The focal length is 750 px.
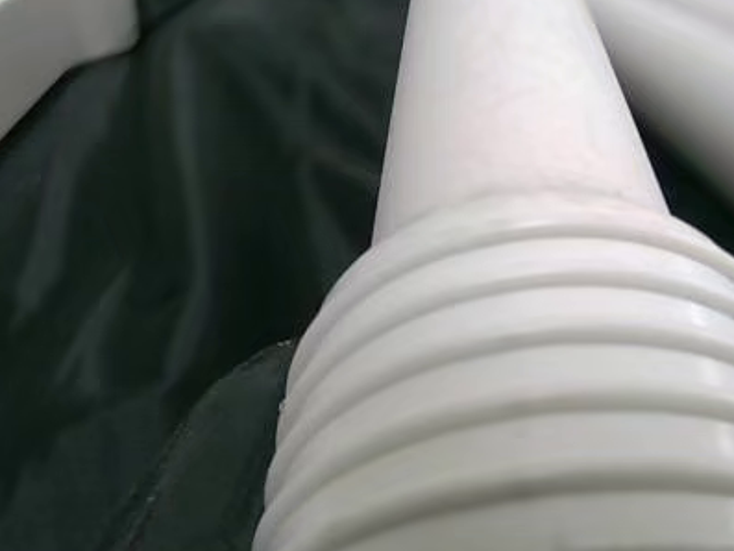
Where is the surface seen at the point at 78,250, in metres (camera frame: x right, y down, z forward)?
(-0.080, -0.007, 0.220)

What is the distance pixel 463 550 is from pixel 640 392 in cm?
1.9

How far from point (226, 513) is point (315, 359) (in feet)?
0.048

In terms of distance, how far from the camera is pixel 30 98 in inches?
12.04

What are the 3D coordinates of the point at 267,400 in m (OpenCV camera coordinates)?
(-0.009, 0.012, 0.073)

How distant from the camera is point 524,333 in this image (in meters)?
0.063

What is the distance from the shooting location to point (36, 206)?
0.784 feet

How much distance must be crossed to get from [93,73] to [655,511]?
1.111ft

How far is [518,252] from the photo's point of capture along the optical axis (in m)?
0.063

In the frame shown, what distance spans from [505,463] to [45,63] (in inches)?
12.32

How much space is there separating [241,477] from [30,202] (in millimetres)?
202

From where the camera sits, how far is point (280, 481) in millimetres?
64

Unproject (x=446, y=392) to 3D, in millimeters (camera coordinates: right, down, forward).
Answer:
(7, 10, 62)

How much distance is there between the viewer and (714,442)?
5.8 cm

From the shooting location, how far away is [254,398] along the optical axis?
73mm

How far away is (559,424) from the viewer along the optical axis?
6.0 cm

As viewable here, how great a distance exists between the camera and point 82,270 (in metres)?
0.213
